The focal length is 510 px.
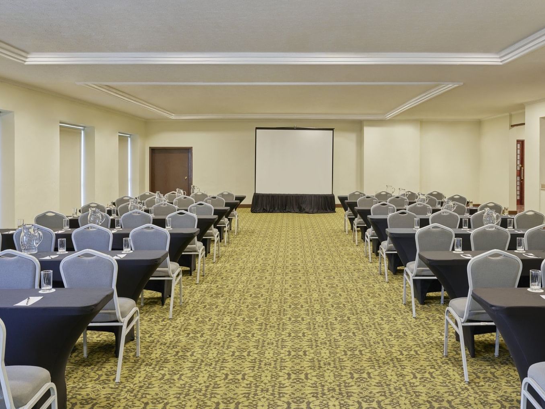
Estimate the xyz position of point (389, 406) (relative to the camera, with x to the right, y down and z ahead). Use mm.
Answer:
(778, 1339, 3337)

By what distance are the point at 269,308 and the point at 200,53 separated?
4.40 m

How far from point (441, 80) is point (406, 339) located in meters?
6.51

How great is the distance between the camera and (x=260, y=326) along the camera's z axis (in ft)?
16.7

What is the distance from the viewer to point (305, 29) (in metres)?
6.62

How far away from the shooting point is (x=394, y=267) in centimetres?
732

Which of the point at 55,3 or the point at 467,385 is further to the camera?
the point at 55,3

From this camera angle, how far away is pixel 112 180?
15.8 m

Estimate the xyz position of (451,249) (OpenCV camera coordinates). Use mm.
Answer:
(1980, 500, 5543)

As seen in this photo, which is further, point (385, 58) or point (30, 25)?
point (385, 58)

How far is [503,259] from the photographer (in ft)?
12.6

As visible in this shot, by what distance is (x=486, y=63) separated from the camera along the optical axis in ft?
26.6

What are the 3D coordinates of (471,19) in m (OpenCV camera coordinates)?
(2.45, -2.27, 6.15)

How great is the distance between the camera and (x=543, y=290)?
3345mm

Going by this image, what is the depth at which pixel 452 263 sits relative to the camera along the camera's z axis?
434 cm

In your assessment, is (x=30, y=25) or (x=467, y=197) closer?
(x=30, y=25)

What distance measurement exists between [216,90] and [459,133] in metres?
10.6

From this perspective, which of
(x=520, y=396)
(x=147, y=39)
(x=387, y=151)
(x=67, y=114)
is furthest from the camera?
(x=387, y=151)

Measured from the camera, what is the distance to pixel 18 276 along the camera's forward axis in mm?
3854

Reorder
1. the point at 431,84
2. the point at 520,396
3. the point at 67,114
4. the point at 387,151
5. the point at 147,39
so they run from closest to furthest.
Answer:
the point at 520,396 < the point at 147,39 < the point at 431,84 < the point at 67,114 < the point at 387,151

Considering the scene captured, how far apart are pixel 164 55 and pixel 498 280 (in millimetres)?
6224

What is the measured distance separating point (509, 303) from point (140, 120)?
17412mm

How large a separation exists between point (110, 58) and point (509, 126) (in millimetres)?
12678
